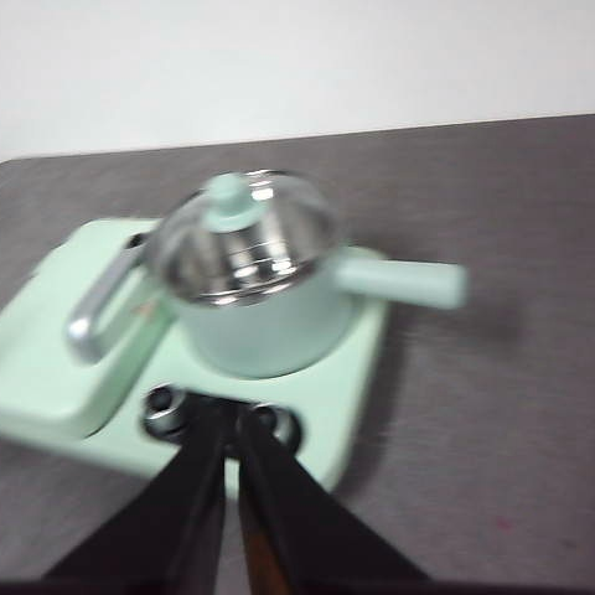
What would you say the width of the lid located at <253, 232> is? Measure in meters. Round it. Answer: 0.14 meters
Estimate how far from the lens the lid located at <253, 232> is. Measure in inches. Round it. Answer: 17 inches
